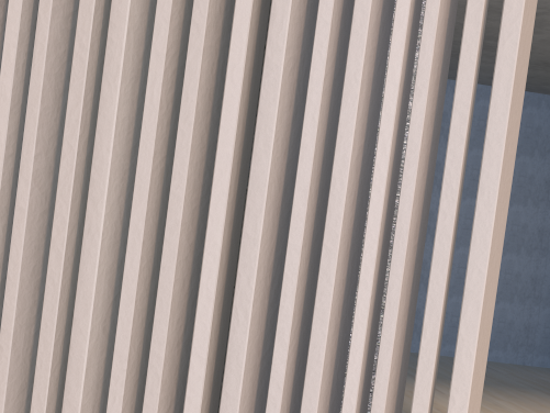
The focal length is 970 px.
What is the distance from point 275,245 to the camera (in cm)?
76

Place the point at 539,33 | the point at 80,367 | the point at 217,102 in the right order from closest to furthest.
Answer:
the point at 80,367 → the point at 217,102 → the point at 539,33

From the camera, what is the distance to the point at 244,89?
0.74 metres

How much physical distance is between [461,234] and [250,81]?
9.34 m

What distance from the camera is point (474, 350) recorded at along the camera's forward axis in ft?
2.46

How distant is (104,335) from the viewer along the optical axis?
73 cm

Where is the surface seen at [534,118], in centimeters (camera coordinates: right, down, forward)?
(263, -89, 1000)

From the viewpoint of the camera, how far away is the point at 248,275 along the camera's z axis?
0.73 meters

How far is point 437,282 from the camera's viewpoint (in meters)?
0.75

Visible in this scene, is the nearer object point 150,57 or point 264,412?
point 150,57

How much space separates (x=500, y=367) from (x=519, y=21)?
29.9ft

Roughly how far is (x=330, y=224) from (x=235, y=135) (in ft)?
0.32

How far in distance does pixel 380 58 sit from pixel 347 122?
0.23 ft

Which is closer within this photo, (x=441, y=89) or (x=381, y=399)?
(x=381, y=399)

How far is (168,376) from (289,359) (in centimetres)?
9

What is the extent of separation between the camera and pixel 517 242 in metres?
9.97

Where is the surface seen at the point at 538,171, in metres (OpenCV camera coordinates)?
(2.68, -0.35, 10.01)

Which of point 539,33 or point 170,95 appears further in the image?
point 539,33

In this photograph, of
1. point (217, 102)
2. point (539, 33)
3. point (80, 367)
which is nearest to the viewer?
point (80, 367)

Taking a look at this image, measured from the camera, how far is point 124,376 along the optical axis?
0.71 metres

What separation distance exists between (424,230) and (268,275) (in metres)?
0.14

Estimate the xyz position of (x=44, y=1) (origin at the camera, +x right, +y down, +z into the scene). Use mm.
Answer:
(-166, -147, 711)

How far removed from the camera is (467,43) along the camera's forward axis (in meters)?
0.76
